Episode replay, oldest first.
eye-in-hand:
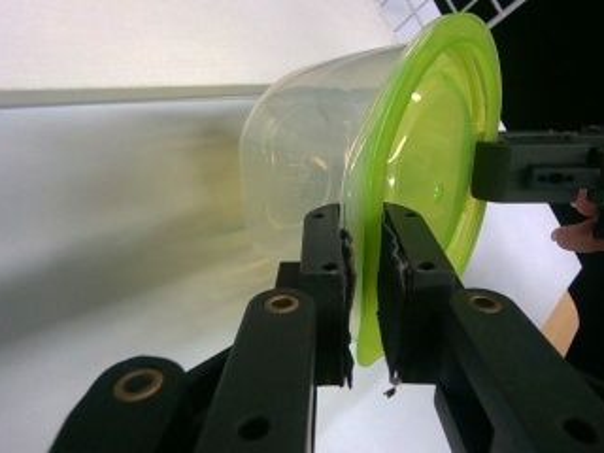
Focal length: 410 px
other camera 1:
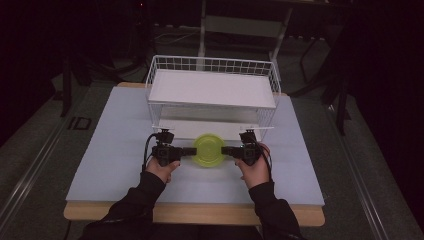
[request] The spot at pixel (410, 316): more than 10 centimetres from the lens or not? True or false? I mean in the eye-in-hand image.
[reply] False
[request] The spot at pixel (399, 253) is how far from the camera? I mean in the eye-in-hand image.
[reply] Looks like 8.4 centimetres.
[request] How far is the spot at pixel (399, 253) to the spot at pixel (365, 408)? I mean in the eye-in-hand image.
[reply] Somewhere around 13.6 centimetres.
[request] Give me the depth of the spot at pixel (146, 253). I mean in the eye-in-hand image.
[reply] It's roughly 16.0 centimetres from the lens.
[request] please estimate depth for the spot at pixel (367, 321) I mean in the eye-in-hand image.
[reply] Its depth is about 10.4 centimetres.
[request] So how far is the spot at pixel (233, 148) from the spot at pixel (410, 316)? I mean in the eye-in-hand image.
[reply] Around 15.0 centimetres, point to point.
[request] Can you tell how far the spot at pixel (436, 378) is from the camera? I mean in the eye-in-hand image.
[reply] Estimated at 7.9 centimetres.
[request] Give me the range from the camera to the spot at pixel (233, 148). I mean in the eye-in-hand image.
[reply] Around 20.4 centimetres.
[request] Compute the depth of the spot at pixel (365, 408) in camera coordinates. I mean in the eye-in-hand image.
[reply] The camera is 19.3 centimetres from the spot at pixel (365, 408).
